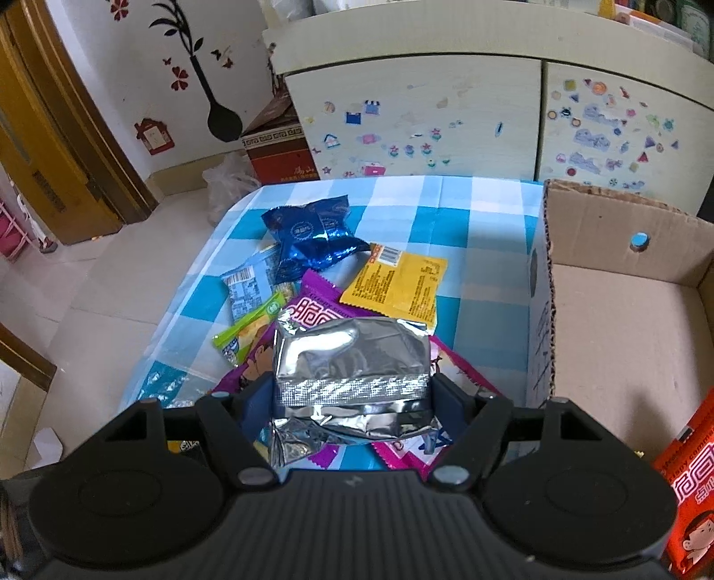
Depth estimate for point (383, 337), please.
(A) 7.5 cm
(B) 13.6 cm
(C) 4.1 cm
B
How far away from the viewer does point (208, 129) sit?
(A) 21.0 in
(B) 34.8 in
B
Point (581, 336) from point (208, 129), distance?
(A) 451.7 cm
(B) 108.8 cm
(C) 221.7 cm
B
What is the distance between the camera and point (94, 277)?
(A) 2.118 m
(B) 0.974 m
B
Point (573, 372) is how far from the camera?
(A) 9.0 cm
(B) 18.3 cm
B
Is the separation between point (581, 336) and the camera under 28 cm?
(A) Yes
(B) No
A
